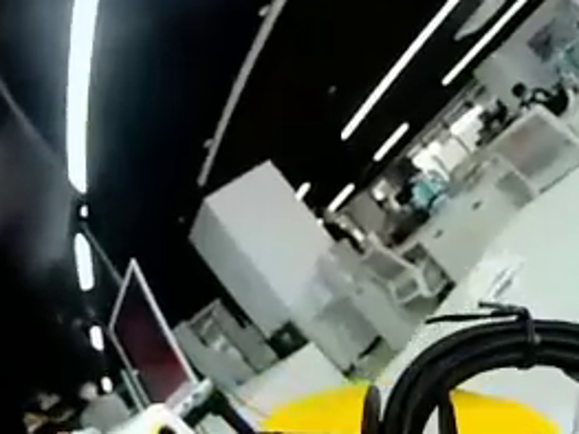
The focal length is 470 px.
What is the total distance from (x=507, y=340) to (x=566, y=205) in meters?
0.771

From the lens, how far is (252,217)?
5.093 m

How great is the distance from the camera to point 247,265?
4.966 meters

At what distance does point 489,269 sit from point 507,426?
0.760m

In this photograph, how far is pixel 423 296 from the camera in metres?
3.329

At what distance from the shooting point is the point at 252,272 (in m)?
4.957

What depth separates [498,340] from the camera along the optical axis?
0.102m

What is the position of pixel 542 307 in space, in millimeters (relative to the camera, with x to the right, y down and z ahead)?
(271, 104, 453)

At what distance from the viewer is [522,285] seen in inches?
22.87

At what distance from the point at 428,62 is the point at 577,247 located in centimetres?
485.9

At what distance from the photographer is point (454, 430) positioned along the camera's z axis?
0.087 meters

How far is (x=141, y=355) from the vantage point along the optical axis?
100.8 cm

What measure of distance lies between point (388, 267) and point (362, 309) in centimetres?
66.8

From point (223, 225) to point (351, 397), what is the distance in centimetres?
496.0

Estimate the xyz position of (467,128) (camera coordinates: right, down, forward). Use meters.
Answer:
(1.891, -0.952, 4.712)

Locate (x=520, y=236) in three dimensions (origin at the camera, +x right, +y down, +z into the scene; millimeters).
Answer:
(435, 41, 814)

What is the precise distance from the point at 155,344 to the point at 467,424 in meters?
0.928

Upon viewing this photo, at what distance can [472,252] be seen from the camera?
283.0 cm
